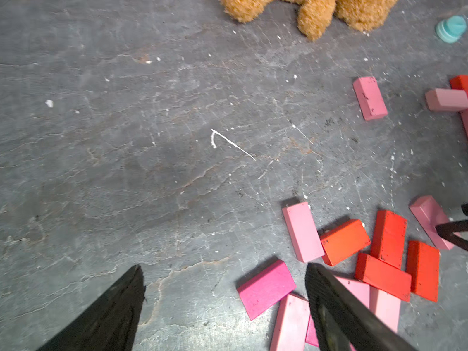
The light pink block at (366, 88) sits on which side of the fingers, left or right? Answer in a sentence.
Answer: I'd say right.
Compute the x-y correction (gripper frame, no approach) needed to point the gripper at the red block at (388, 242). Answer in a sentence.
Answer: It's 19.6 centimetres right and 9.4 centimetres down.
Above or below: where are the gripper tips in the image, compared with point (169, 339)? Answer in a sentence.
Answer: In the image, the gripper tips are above point (169, 339).
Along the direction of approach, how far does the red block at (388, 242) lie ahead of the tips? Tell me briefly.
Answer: Looks like 11.2 centimetres.
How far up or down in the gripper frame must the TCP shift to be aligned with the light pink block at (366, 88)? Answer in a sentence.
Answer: I'd say 5.5 centimetres up.
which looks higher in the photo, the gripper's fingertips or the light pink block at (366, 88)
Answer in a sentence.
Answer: The light pink block at (366, 88) is higher in the photo.
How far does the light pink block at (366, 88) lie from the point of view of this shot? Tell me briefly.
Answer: 28.8 centimetres.
